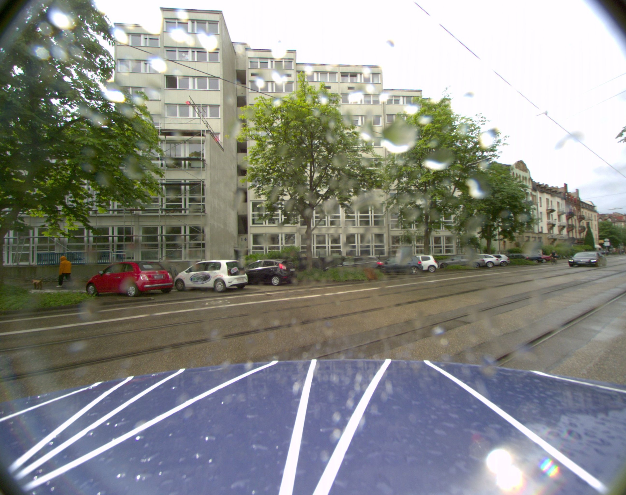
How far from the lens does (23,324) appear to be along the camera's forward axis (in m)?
5.98

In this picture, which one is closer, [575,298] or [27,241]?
[575,298]

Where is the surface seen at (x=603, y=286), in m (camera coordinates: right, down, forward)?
(12.74, 1.62, 9.66)

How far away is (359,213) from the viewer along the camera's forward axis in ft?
89.6

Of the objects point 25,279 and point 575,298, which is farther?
point 25,279

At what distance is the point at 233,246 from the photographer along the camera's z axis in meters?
23.7

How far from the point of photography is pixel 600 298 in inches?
291

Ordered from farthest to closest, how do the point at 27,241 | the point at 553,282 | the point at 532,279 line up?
the point at 27,241, the point at 532,279, the point at 553,282

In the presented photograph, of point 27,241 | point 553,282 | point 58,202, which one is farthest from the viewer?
point 27,241

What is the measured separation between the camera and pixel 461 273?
59.7 feet

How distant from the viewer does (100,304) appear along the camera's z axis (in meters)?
8.05

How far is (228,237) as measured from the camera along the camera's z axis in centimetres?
2199

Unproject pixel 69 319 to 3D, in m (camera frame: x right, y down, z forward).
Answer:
(-7.17, 2.03, 6.44)

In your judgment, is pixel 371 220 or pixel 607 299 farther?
pixel 371 220

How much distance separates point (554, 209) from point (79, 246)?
89909mm

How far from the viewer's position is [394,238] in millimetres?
37304

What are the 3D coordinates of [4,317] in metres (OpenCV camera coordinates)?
(-8.88, 1.93, 6.31)

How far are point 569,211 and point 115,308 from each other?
97.6 m

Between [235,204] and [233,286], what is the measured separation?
1711 cm

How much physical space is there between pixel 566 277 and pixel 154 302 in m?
21.8

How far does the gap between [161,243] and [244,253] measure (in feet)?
29.8

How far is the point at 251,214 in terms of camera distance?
2486 cm

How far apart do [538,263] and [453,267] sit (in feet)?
50.6
